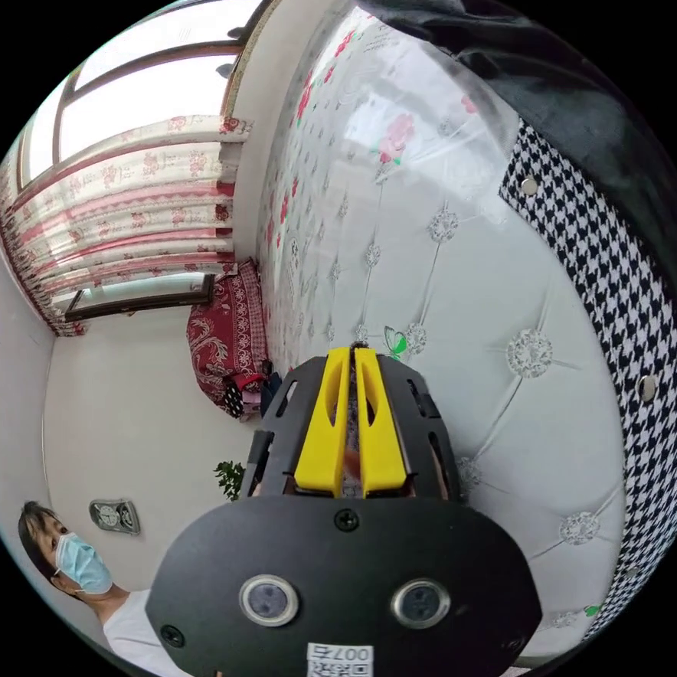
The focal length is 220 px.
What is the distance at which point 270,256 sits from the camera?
1.24m

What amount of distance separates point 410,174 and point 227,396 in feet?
5.93

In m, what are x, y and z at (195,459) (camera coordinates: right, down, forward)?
(-1.296, 1.057, 1.489)

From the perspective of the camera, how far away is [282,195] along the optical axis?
91.5 centimetres

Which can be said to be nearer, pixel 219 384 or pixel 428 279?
pixel 428 279

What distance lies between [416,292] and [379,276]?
3.09 inches

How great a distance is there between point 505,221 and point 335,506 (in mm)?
207

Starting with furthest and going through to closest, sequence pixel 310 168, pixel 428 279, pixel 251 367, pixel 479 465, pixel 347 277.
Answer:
pixel 251 367 → pixel 310 168 → pixel 347 277 → pixel 428 279 → pixel 479 465

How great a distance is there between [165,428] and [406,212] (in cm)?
233.4

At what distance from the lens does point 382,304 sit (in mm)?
287

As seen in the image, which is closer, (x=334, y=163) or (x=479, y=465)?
(x=479, y=465)

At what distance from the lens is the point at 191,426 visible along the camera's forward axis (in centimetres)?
161.0

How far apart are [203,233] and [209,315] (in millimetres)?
672

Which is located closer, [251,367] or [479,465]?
[479,465]

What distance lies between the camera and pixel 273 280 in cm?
118.8

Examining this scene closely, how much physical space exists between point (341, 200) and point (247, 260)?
1.72m

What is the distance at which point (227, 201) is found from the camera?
1.29 meters

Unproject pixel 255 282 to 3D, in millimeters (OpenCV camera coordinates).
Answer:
(-726, -501, 1790)

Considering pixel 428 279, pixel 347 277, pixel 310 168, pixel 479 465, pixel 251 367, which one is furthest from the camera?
pixel 251 367

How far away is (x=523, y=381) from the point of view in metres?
0.12

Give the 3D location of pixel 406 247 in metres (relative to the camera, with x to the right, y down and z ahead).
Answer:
(0.080, -0.109, 0.238)

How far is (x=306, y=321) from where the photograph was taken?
61.7 cm

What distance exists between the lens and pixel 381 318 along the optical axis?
0.29 m
